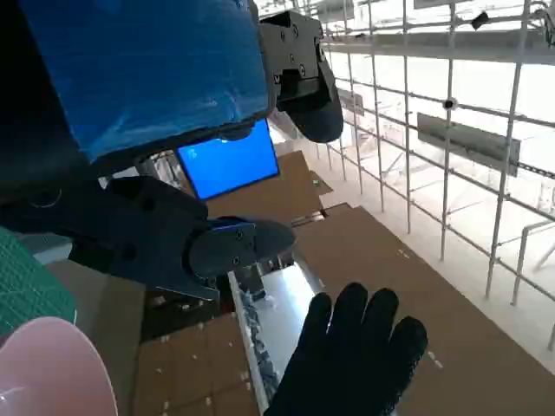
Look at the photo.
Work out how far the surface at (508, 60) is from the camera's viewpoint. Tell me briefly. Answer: The distance from the camera to the surface at (508, 60) is 90.2 inches.
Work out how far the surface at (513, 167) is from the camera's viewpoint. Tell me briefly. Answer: The distance from the camera to the surface at (513, 167) is 104.1 inches.
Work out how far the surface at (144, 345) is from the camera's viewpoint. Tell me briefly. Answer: The distance from the camera to the surface at (144, 345) is 97.7 inches.
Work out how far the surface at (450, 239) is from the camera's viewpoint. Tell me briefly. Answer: The distance from the camera to the surface at (450, 239) is 134.5 inches.
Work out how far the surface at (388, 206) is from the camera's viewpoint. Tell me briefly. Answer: The distance from the camera to the surface at (388, 206) is 162.7 inches.
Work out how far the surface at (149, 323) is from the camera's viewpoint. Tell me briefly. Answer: The distance from the camera to the surface at (149, 323) is 105.1 inches.
